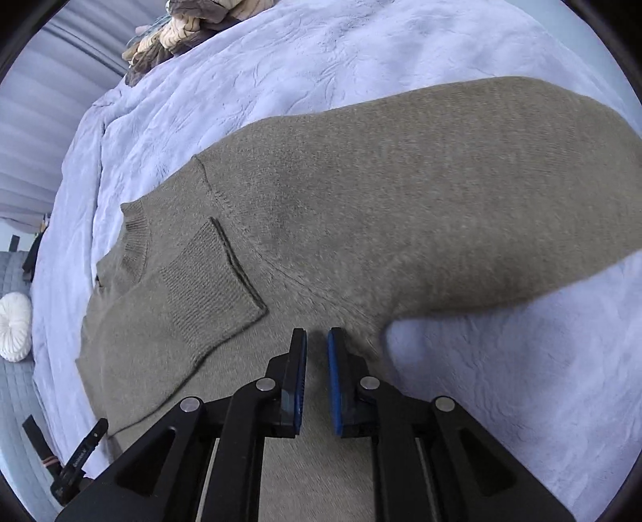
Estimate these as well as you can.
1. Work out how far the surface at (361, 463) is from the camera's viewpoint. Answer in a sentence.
Its depth is about 10.4cm.
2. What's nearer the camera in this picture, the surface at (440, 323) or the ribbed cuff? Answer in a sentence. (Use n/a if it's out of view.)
The surface at (440, 323) is closer.
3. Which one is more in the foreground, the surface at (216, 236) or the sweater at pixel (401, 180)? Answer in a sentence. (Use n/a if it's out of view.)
The sweater at pixel (401, 180) is closer to the camera.
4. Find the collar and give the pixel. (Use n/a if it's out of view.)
(134, 237)
